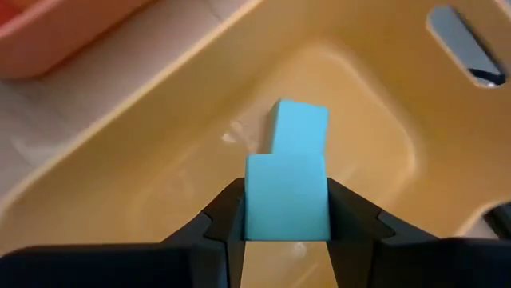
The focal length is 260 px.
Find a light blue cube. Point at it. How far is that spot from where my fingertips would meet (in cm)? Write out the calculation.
Where the fingertips would meet: pixel (282, 189), depth ≈ 10.9 cm
Light blue cube: pixel (285, 196), depth ≈ 8.9 cm
Forward = object depth - fingertip depth = 8.9 - 10.9 = -2.0 cm
Right of the fingertips ≈ -0.1 cm
Down from the fingertips ≈ -0.1 cm
Straight-line distance = √(forward² + right² + down²) = √((-2.0)² + (-0.1)² + (-0.1)²) = 2.0 cm
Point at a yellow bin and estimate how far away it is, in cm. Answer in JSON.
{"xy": [383, 120], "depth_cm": 17.3}
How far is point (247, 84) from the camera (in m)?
0.149
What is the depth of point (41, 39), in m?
0.118
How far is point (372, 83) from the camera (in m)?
0.171
